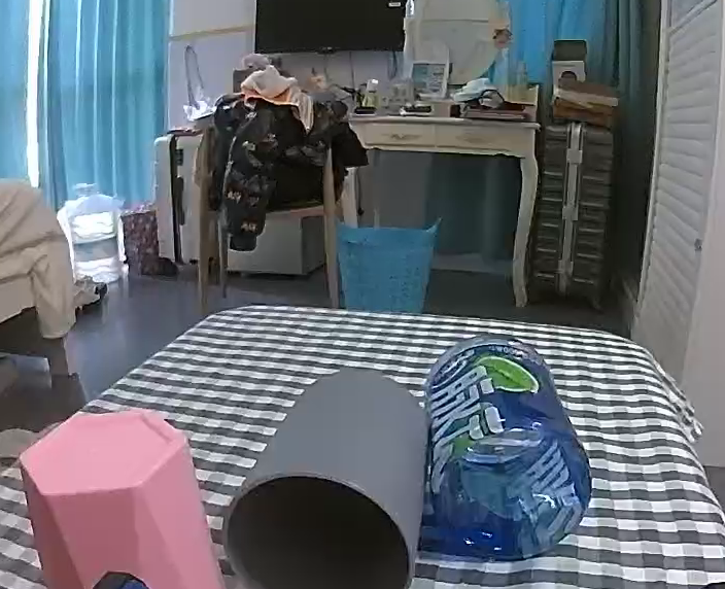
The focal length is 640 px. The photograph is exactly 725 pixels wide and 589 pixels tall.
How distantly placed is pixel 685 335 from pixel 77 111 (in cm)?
340.9

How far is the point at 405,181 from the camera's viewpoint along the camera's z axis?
2773mm

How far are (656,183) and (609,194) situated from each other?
36.2 centimetres

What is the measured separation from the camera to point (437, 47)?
2.57 m

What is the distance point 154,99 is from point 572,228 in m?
2.28

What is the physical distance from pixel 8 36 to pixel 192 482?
12.522ft

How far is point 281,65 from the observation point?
2853mm

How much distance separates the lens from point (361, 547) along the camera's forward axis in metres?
0.25

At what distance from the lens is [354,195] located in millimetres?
2484

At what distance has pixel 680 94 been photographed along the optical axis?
4.913 feet

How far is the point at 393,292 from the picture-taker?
2112mm

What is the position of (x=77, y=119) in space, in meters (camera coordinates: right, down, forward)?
(-1.670, -1.070, 3.391)

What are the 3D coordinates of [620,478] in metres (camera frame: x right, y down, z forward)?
(0.139, 0.096, 0.312)

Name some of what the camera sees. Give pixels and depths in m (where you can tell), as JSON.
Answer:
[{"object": "round cup", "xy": [336, 499]}, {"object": "faceted cup", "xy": [159, 513], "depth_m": 0.159}, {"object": "bottle", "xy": [506, 463], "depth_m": 0.236}]

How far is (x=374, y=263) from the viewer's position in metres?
2.08

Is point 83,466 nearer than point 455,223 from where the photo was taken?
Yes

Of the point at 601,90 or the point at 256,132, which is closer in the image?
the point at 256,132

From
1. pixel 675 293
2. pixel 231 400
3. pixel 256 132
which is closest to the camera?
pixel 231 400
